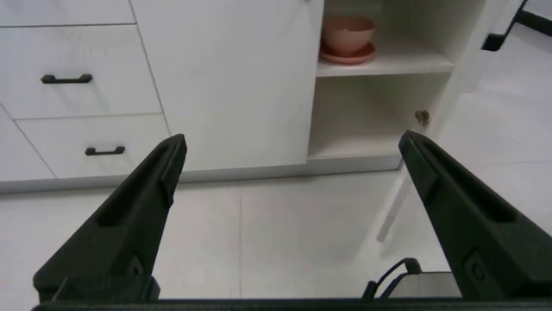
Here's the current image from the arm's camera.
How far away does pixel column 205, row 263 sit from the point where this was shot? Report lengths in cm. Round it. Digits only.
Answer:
73
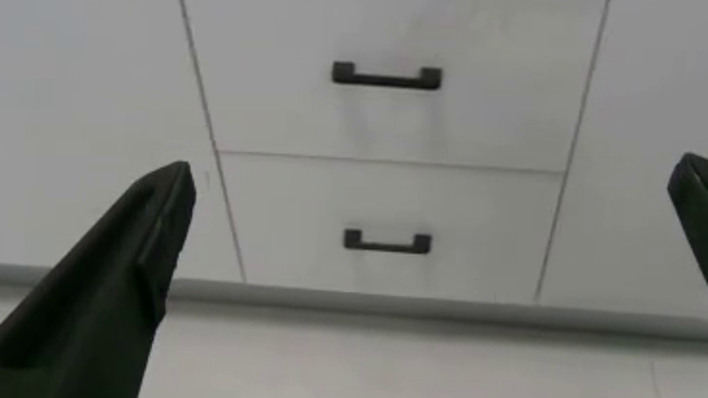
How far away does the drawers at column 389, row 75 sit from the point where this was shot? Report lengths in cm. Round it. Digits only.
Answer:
56
